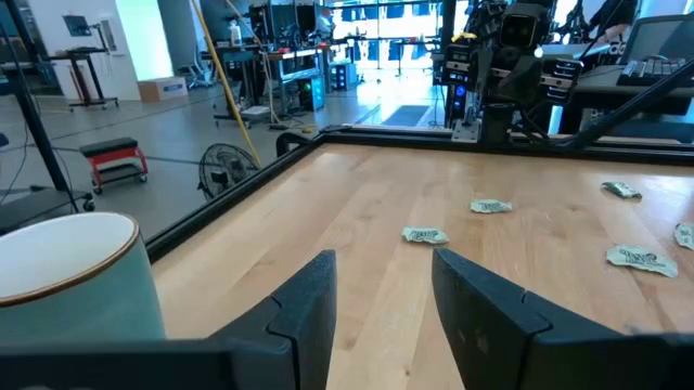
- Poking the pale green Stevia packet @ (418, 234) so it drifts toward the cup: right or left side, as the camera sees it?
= right
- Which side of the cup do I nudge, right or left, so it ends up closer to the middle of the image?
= left
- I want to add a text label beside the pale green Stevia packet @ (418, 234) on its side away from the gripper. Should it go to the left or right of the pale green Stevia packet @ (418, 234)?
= right
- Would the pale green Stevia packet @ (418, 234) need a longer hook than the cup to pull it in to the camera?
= yes
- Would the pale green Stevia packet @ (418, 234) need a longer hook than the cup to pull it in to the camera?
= yes
